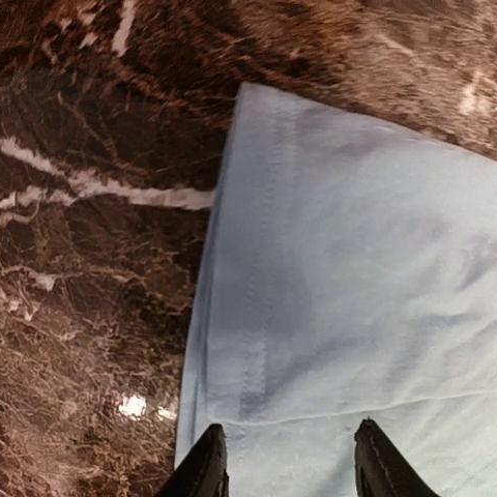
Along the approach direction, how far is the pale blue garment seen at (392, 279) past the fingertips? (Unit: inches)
~2.1 inches.

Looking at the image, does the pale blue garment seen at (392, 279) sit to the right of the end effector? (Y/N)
Y.

